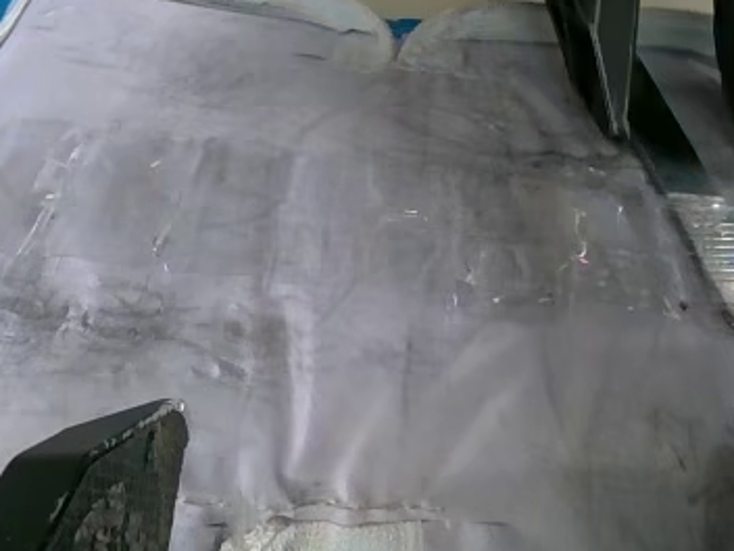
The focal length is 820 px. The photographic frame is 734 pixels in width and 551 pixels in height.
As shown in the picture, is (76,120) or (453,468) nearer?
(453,468)

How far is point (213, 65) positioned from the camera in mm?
183

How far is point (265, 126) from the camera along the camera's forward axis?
16.5 centimetres

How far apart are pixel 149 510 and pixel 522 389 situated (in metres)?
0.06

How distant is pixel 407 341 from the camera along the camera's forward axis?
0.12m

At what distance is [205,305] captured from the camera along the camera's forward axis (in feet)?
0.42

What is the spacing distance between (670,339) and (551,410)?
24 mm

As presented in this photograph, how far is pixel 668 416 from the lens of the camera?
112mm

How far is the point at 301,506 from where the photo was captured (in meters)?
0.10

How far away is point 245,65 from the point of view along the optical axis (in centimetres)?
18.3

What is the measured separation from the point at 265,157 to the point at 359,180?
0.061 ft

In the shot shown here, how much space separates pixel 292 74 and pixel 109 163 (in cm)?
4.8

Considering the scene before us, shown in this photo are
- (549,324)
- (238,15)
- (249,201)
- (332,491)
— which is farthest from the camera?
(238,15)

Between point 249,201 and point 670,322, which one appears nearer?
point 670,322

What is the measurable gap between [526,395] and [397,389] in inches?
0.73

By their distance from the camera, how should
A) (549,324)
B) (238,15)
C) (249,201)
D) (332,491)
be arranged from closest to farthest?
(332,491) < (549,324) < (249,201) < (238,15)

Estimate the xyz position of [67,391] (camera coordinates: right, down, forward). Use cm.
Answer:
(-4.2, 1.6, 11.4)

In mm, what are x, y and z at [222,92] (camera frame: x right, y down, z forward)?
(-30, -38, 175)

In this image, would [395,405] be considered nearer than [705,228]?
Yes

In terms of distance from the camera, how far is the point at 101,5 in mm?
201

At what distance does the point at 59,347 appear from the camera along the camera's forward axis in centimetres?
12.1

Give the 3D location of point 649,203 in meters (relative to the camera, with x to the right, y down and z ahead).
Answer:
(0.051, -0.013, 0.148)

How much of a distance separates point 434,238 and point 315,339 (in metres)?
0.03
